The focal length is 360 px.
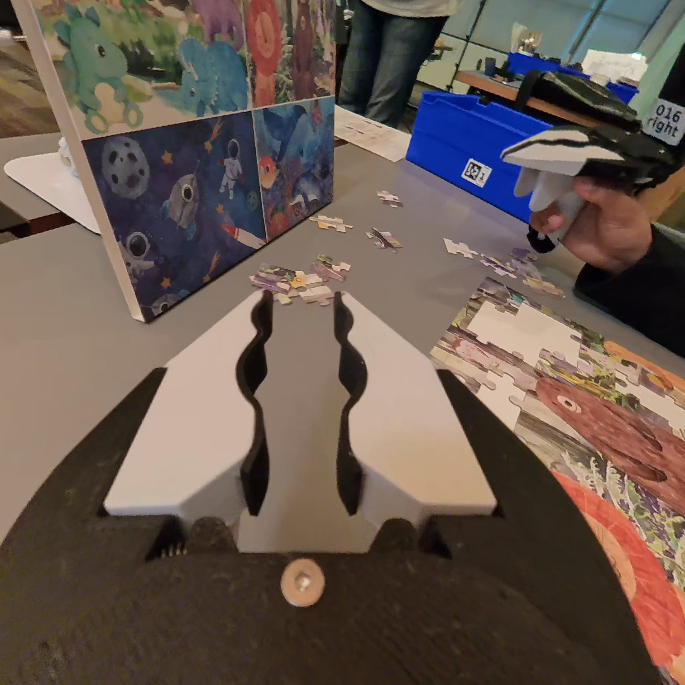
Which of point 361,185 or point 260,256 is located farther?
point 361,185

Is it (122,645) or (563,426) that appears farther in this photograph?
(563,426)

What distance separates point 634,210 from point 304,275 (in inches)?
12.65

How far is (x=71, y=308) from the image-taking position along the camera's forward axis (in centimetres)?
22.5

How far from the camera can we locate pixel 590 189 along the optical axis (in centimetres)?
36.3

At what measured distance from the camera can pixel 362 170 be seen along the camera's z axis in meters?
0.567

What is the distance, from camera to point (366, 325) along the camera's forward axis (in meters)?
0.114

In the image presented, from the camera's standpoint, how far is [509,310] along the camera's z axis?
383mm

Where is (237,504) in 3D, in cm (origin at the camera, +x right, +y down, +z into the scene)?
(-2.1, 3.1, 7.0)

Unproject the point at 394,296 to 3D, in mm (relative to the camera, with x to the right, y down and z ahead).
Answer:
(45, -44, 344)

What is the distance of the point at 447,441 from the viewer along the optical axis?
0.258 feet

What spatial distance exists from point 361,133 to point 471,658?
2.640 ft

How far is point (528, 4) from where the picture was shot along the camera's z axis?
480.9 centimetres

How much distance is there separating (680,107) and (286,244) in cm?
36.5

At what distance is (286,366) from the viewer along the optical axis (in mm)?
247

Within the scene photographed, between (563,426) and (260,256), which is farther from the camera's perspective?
(260,256)

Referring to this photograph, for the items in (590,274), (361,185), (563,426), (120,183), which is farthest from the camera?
(361,185)

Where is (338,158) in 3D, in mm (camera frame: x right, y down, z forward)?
(-11, -297, 579)

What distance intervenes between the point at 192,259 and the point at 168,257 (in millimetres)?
23

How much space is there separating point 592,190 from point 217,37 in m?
0.348

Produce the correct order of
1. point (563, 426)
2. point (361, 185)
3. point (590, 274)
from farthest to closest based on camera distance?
1. point (361, 185)
2. point (590, 274)
3. point (563, 426)

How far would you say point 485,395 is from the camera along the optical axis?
0.931ft

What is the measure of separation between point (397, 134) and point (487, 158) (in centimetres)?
27.3
